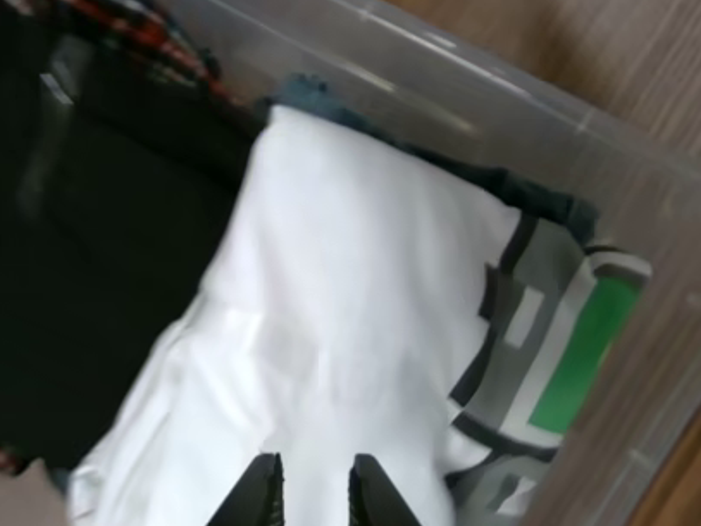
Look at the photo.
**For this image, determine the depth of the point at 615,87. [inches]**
12.2 in.

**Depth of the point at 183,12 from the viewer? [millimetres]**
337 mm.

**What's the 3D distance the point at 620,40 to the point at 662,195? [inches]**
3.4 in.

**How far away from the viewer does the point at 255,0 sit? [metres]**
0.333 m.

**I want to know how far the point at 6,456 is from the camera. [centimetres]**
23.6 cm.

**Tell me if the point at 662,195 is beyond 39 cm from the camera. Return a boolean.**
False

